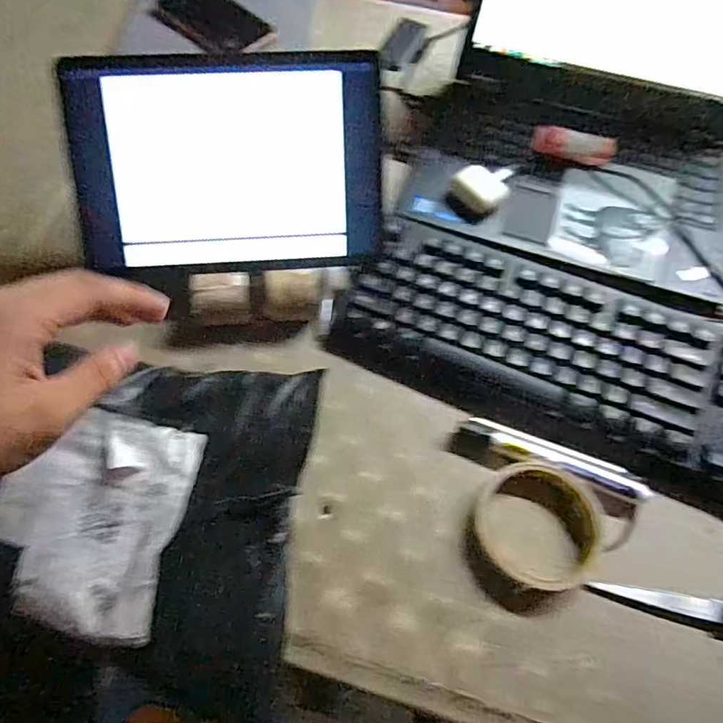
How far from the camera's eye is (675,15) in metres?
0.541

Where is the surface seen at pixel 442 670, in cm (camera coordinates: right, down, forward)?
(5.2, 20.3, 34.3)

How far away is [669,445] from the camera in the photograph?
0.404 m

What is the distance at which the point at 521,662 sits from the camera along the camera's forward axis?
0.351 metres

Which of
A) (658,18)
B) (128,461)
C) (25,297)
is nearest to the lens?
(25,297)

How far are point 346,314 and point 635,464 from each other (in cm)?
24.8

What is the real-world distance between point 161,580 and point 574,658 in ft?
0.917

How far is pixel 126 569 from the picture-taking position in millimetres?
329

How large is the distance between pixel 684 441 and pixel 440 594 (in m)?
0.214

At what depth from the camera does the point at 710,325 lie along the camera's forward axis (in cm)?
44.7

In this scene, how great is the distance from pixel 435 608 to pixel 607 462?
0.557 feet

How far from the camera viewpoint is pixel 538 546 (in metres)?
0.376

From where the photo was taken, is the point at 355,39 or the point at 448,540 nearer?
the point at 448,540

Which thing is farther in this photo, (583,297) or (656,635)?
(583,297)

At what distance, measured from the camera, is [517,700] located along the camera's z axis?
34.0 cm

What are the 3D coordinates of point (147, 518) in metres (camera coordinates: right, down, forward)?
(-0.147, 0.107, 0.338)

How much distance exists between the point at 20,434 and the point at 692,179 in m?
0.625

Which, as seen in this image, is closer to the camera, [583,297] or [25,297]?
[25,297]

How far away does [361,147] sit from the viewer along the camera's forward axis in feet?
1.376

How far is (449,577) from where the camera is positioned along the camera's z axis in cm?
37.0

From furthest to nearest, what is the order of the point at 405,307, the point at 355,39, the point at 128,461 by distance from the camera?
the point at 355,39, the point at 405,307, the point at 128,461

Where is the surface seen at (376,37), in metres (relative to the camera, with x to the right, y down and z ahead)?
(0.016, -0.395, 0.632)
